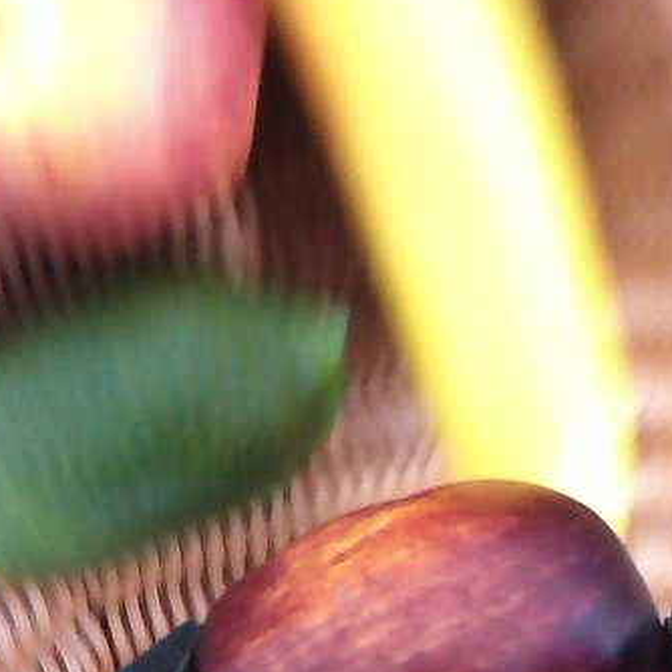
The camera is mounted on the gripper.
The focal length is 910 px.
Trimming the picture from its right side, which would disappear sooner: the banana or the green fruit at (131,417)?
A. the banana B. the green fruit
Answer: A
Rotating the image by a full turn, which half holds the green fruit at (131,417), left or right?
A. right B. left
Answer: B
